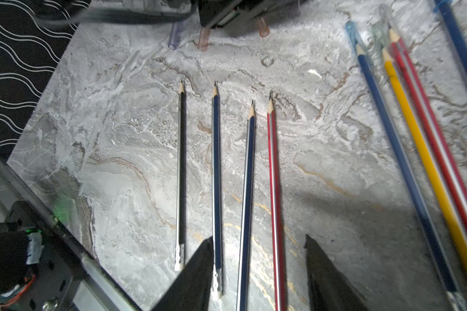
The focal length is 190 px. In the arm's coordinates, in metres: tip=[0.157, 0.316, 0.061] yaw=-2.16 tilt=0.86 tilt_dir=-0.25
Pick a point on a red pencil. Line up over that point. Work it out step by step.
Red pencil: at (279, 271)
Spot straight below the gripper: (288, 239)
Error right in the picture ≈ -0.006 m
Error up in the picture ≈ -0.021 m
Picture right, in the arm's axes = (cos(yaw), sin(yaw)) = (cos(-2.16), sin(-2.16)) = (-0.556, -0.831)
Picture up, in the arm's axes = (-sin(yaw), cos(yaw)) = (0.831, -0.556)
Move = error right * picture right + error up * picture up = -0.006 * (-0.556, -0.831) + (-0.021) * (0.831, -0.556) = (-0.014, 0.017) m
Target = tip + move = (0.157, 0.316) + (-0.014, 0.017) = (0.143, 0.333) m
Distance to move = sqrt((-0.014)^2 + 0.017^2) = 0.022 m
Lined up to begin with (within 0.02 m)? 0.022 >= 0.02, so no
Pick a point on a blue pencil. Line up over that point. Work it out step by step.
Blue pencil: at (455, 298)
Spot straight below the gripper: (288, 239)
Error right in the picture ≈ 0.093 m
Error up in the picture ≈ -0.023 m
Picture right, in the arm's axes = (cos(yaw), sin(yaw)) = (cos(-2.16), sin(-2.16)) = (-0.556, -0.831)
Picture up, in the arm's axes = (-sin(yaw), cos(yaw)) = (0.831, -0.556)
Move = error right * picture right + error up * picture up = 0.093 * (-0.556, -0.831) + (-0.023) * (0.831, -0.556) = (-0.071, -0.064) m
Target = tip + move = (0.157, 0.316) + (-0.071, -0.064) = (0.086, 0.252) m
Distance to move = sqrt((-0.071)^2 + (-0.064)^2) = 0.096 m
Lined up to begin with (within 0.02 m)? 0.096 >= 0.02, so no
